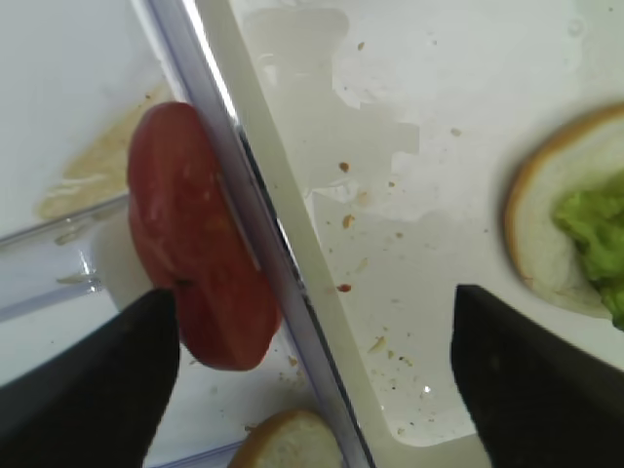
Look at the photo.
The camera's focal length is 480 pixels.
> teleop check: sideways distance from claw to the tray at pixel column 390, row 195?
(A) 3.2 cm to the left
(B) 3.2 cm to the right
(B) 3.2 cm to the right
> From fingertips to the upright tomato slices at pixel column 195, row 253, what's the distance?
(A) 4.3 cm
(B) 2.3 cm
(A) 4.3 cm
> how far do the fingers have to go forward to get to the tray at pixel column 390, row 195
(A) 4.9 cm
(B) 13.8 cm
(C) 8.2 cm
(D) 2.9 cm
(C) 8.2 cm
